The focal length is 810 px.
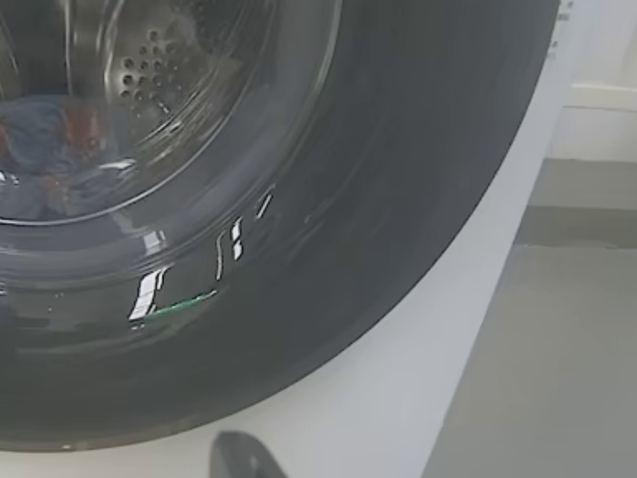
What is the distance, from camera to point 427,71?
0.421 meters

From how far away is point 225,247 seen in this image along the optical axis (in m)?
0.456

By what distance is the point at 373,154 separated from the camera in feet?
1.425

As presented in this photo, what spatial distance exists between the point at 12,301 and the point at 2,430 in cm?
7.6

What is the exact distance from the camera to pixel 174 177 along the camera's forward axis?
0.464m

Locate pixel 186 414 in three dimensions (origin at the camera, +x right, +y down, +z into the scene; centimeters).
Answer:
(-7.3, 10.2, 46.0)

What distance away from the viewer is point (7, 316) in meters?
0.423

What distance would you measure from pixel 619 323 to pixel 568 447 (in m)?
0.368

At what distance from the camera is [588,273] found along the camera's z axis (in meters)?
1.419

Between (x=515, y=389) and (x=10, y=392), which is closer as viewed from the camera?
(x=10, y=392)

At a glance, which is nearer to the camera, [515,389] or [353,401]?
[353,401]

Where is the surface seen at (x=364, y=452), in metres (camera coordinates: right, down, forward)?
(0.032, 0.149, 0.581)

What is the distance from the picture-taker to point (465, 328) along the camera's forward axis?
55.4cm

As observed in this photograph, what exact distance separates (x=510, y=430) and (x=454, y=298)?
1.572ft

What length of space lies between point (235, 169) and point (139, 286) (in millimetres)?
85

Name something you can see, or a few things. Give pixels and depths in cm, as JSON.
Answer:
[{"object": "clothes", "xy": [40, 159], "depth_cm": 44.7}]

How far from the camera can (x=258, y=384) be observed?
0.461 m

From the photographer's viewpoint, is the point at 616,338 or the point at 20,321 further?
the point at 616,338
